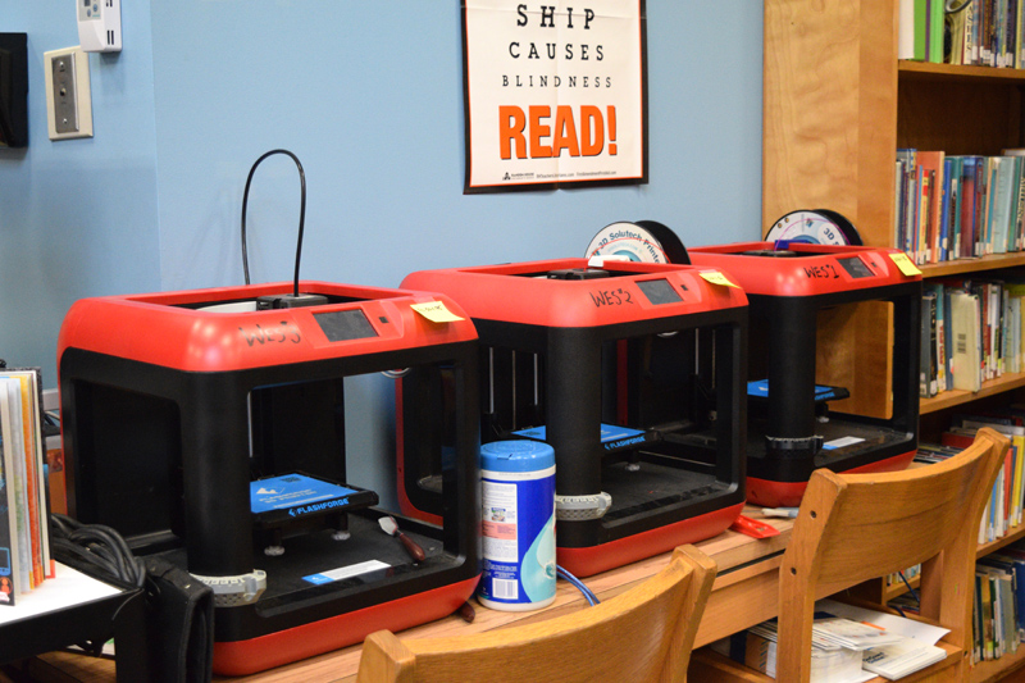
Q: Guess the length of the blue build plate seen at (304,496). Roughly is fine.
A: Around 6 in, longest side.
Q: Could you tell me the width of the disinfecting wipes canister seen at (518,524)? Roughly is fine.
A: That'd be about 4 in.
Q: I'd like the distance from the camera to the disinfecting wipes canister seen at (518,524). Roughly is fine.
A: About 80 in.
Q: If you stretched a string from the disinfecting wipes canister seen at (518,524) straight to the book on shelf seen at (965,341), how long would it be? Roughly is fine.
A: About 63 in, straight-line.
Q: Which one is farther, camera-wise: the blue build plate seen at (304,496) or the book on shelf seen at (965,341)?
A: It's the book on shelf.
